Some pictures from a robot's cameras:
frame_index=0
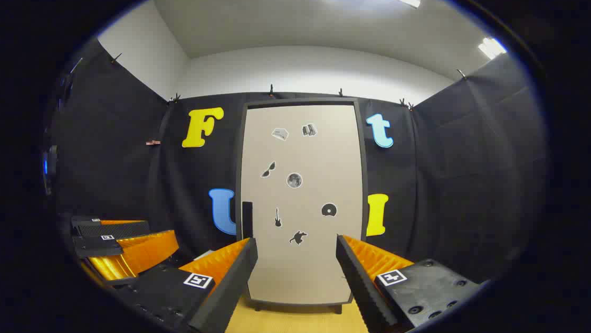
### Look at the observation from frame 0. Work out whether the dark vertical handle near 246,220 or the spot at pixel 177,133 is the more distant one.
The spot at pixel 177,133

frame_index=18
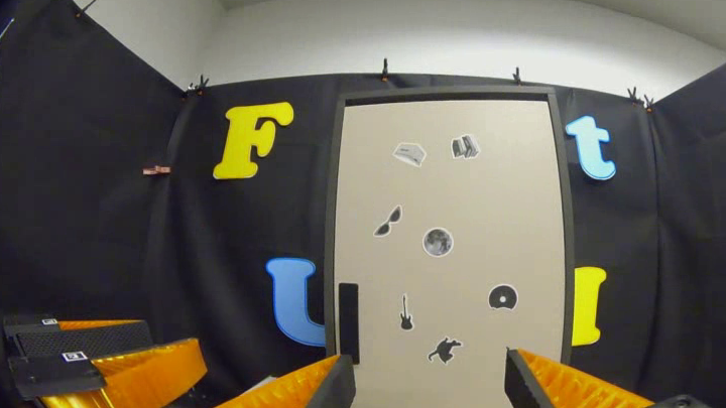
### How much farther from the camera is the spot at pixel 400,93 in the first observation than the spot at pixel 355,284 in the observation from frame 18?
98.2 centimeters

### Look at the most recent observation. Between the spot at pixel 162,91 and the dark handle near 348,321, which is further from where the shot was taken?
The spot at pixel 162,91

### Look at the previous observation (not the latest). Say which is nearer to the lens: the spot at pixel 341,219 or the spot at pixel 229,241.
The spot at pixel 341,219

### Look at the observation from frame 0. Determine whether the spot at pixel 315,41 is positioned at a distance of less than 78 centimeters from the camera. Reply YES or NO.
NO

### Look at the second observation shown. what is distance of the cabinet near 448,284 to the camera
Around 40.4 centimeters

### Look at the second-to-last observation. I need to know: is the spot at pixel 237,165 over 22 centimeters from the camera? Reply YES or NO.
YES

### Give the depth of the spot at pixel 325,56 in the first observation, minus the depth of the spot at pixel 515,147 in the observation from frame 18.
112.3 centimeters

